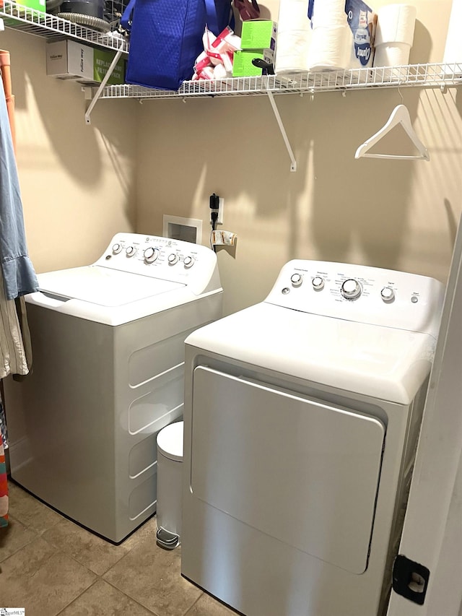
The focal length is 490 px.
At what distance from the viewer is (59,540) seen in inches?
72.4

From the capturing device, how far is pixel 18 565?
5.64 ft

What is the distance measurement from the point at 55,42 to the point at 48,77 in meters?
0.14

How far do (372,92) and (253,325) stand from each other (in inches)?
38.6

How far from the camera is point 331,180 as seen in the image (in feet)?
6.33

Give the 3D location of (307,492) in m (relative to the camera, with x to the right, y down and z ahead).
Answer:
(0.21, 0.51, 1.33)

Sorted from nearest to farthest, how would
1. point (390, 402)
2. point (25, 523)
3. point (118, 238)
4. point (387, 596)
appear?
1. point (390, 402)
2. point (387, 596)
3. point (25, 523)
4. point (118, 238)

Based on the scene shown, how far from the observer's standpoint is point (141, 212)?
2514mm

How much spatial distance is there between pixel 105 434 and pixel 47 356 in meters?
0.37

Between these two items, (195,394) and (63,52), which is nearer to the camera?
(195,394)

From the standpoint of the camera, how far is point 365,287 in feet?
5.63

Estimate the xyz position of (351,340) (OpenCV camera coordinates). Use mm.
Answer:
(360, 97, 1454)

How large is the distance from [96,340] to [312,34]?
1.18m

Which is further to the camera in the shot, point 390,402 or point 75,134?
point 75,134

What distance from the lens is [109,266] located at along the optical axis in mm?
2238

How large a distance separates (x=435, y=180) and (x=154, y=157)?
52.7 inches

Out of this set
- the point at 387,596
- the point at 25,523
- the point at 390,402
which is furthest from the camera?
the point at 25,523

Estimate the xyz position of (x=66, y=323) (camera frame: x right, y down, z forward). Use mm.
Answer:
(-579, 56, 1704)

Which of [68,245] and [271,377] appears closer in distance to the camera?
[271,377]

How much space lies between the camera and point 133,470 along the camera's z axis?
71.8 inches

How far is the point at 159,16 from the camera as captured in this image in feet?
5.91

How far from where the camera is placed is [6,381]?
200 centimetres

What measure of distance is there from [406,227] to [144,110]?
140cm
